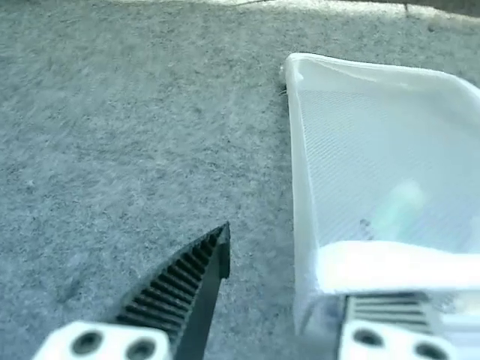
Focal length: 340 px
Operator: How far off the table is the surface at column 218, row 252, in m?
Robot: 0.079
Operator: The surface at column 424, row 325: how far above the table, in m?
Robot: 0.112
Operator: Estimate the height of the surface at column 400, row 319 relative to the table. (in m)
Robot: 0.110
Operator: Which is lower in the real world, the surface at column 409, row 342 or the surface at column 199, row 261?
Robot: surface at column 199, row 261
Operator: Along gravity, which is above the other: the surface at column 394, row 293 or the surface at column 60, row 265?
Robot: surface at column 394, row 293
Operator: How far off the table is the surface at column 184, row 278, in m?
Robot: 0.091
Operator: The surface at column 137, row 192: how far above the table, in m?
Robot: 0.000
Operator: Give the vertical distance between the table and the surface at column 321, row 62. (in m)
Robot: 0.016
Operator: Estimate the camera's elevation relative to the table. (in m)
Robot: 0.194
